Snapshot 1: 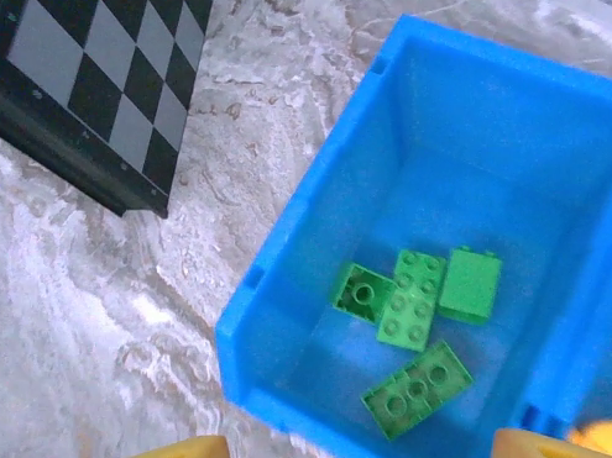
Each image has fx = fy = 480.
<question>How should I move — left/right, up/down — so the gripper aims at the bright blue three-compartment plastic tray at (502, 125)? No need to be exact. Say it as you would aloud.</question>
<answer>four inches right; one inch up</answer>
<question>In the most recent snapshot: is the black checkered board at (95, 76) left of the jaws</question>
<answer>yes</answer>
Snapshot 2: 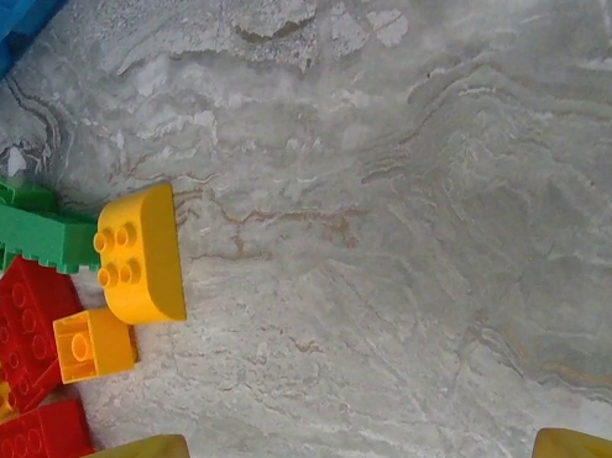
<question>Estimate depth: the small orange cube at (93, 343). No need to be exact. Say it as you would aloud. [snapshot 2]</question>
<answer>nine inches</answer>
